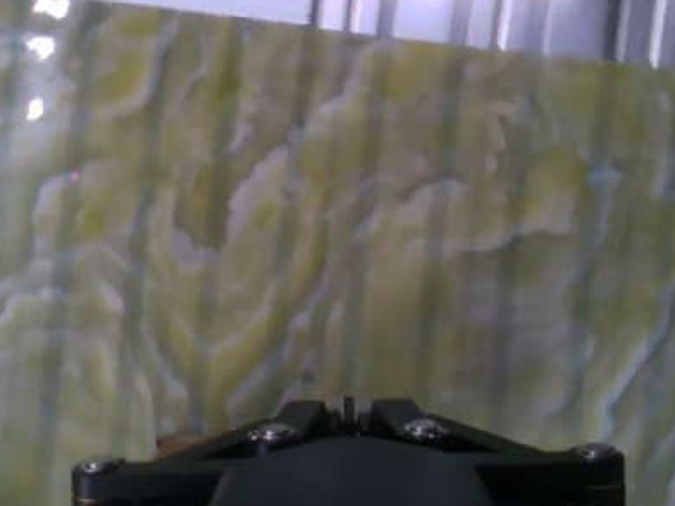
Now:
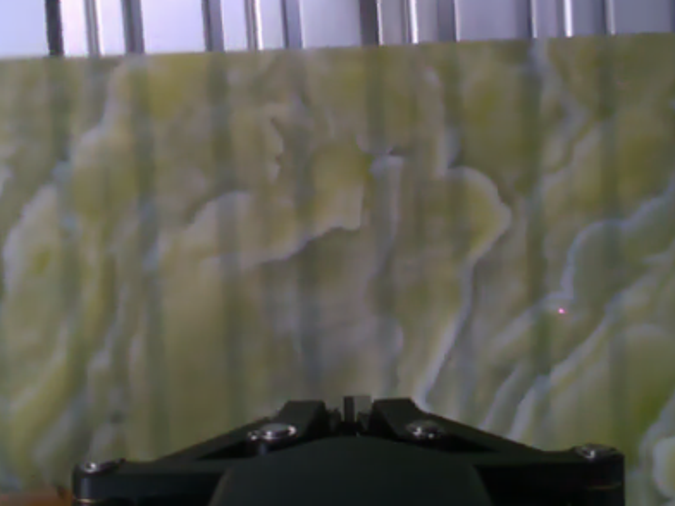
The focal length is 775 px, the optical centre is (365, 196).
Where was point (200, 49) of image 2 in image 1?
[444, 41]
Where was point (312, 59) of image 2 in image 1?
[549, 65]
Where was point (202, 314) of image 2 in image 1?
[404, 291]
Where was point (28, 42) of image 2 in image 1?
[289, 9]
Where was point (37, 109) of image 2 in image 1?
[284, 74]
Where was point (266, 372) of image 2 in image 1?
[455, 358]
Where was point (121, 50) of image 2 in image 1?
[371, 31]
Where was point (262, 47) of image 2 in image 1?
[503, 47]
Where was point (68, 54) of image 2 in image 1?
[323, 26]
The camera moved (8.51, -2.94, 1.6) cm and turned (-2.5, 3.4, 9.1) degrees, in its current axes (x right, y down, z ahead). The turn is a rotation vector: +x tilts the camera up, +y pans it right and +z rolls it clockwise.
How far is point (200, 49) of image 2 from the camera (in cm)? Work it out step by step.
In image 1: (444, 41)
Lens distortion: small
Without the rotation = (444, 41) rotated by (2.5, -3.4, -9.1) degrees = (370, -1)
Parallax in x = 370 - 200 = 170 px
Pixels from centre = 370 - 365 = 5 px
Depth = (focal length * move right - pixels from centre * move ahead) / parallax = (775 * 8.51 - 5 * 1.6) / 170 = (6595.25 - 8) / 170 = 6587.25 / 170 = 38.7 cm
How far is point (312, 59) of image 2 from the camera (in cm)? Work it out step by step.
In image 1: (549, 65)
Lens distortion: small
Without the rotation = (549, 65) rotated by (2.5, -3.4, -9.1) degrees = (477, 8)
Parallax in x = 477 - 312 = 165 px
Pixels from centre = 477 - 365 = 112 px
Depth = (focal length * move right - pixels from centre * move ahead) / parallax = (775 * 8.51 - 112 * 1.6) / 165 = (6595.25 - 179.2) / 165 = 6416.05 / 165 = 38.9 cm
